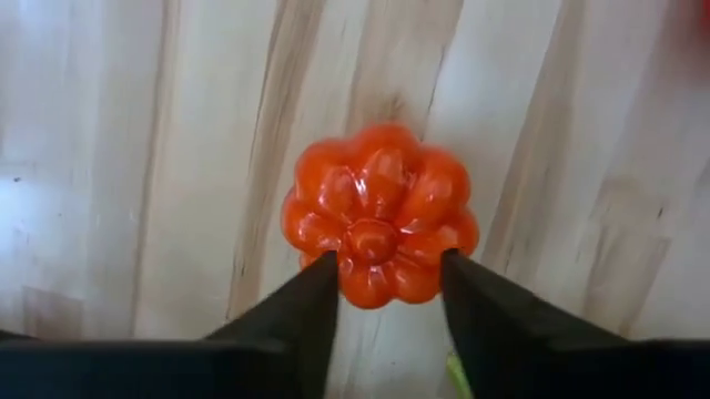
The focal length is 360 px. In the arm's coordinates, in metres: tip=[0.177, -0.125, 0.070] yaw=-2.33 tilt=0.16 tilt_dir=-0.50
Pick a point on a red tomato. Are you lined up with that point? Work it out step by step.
Red tomato: pixel (376, 216)
Spot straight below the gripper: (388, 243)
Gap right in the picture ≈ -0.005 m
Gap up in the picture ≈ 0.009 m
Picture right, in the arm's axes = (cos(yaw), sin(yaw)) = (cos(-2.33), sin(-2.33)) = (-0.688, -0.725)
Picture up, in the arm's axes = (-sin(yaw), cos(yaw)) = (0.725, -0.688)
Move = gap right × picture right + gap up × picture up = -0.005 × (-0.688, -0.725) + 0.009 × (0.725, -0.688) = (0.010, -0.003) m
Goal = tip + move = (0.177, -0.125) + (0.010, -0.003) = (0.187, -0.128) m
Length of the move = √(0.010² + (-0.003)²) = 0.010 m
Lined up (within 0.02 m)? 0.010 < 0.02, so yes
